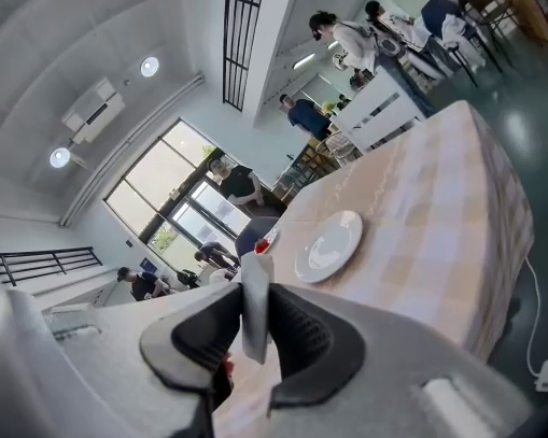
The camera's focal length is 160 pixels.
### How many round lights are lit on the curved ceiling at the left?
Two

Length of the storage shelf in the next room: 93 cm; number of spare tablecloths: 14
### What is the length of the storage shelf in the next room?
93 cm

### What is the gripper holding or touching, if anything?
It has a white, cloth-like or paper-like item between its black fingers.

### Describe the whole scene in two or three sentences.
A gripper is in front of a table covered with a pale checked cloth, in a bright room with a high curved ceiling. Several people are standing or bending over around the room, and there are large windows in the background. The view is tilted.

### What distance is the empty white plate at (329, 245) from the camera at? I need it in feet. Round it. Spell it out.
one foot

